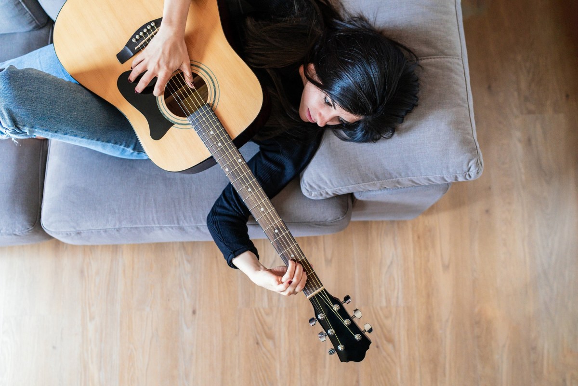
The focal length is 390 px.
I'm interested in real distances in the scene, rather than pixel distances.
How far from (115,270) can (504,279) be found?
154 centimetres

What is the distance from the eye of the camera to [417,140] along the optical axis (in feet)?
3.25

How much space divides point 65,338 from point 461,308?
1530mm

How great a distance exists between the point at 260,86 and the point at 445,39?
1.73 feet

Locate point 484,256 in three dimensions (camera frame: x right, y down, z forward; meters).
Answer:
(0.78, 0.25, 1.54)

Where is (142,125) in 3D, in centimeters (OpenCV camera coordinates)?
(-39, -18, 103)

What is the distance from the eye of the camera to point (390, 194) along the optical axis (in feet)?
3.73

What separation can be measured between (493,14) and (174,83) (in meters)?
1.49

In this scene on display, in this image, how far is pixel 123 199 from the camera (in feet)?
3.89

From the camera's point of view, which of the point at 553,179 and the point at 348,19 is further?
the point at 553,179

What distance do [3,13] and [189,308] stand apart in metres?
1.18

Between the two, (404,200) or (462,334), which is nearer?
(404,200)

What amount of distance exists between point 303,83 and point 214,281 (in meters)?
0.87

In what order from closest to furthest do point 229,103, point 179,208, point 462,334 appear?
1. point 229,103
2. point 179,208
3. point 462,334

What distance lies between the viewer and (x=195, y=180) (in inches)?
47.4

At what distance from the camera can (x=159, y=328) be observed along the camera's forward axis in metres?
1.49

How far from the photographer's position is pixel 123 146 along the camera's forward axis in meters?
1.14

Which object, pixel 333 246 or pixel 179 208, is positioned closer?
pixel 179 208

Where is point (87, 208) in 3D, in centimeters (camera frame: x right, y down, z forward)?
(-61, 5, 118)

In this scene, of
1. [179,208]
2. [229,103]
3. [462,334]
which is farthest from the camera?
[462,334]

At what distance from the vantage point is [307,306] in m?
1.50

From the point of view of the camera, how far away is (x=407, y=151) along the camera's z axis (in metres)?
1.00

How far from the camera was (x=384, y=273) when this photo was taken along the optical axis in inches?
60.4
